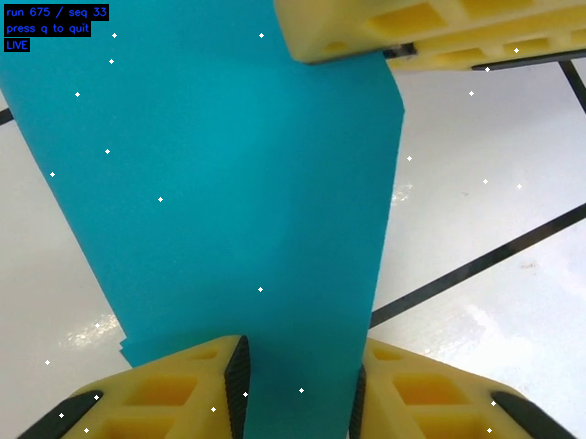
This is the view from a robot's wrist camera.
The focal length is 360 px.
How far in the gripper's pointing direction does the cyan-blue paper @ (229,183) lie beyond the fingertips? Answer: 1.1 inches.
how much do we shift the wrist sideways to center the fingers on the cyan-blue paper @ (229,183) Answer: 0.8 inches to the left.
